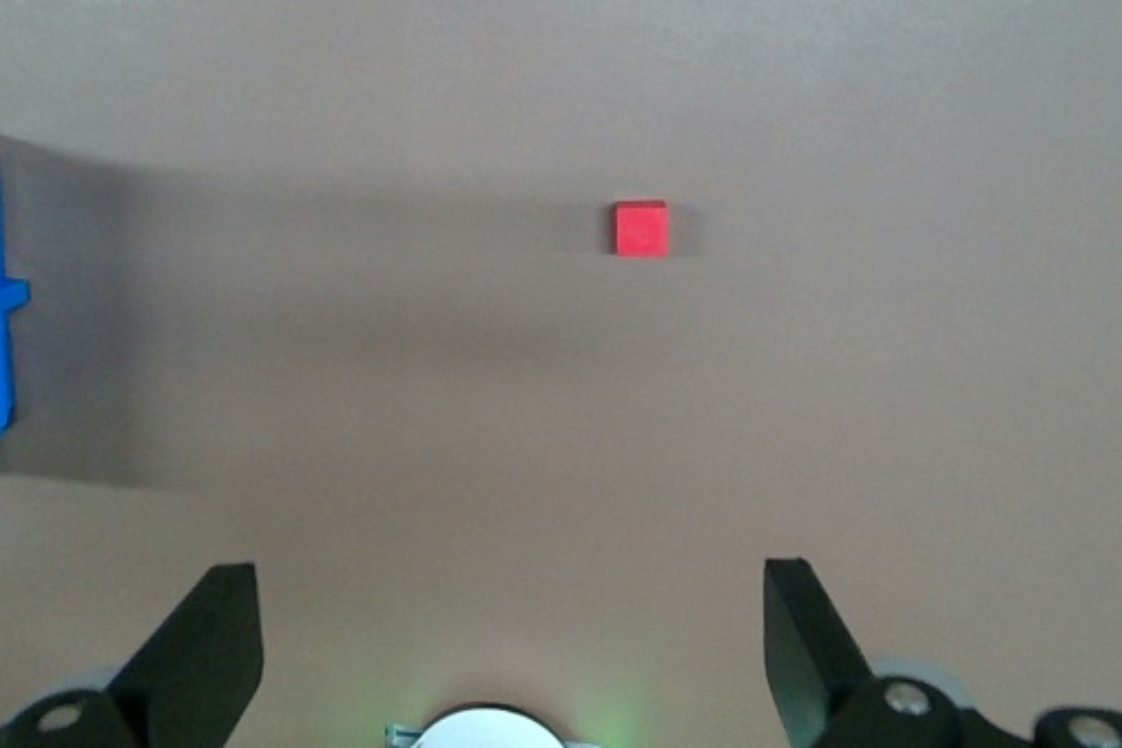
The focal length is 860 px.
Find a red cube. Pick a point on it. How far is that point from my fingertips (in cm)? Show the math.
Where the fingertips would meet: pixel (513, 574), depth ≈ 16.4 cm
Red cube: pixel (640, 220), depth ≈ 59.7 cm
Ahead = object depth − fingertip depth = 59.7 − 16.4 = 43.3 cm
Right of the fingertips ≈ 6.0 cm
Down from the fingertips ≈ -8.9 cm
Straight-line distance = √(ahead² + right² + down²) = √(43.3² + 6.0² + (-8.9)²) = 44.6 cm
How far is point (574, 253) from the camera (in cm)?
64.1
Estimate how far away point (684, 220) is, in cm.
63.1
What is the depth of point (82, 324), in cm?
67.7
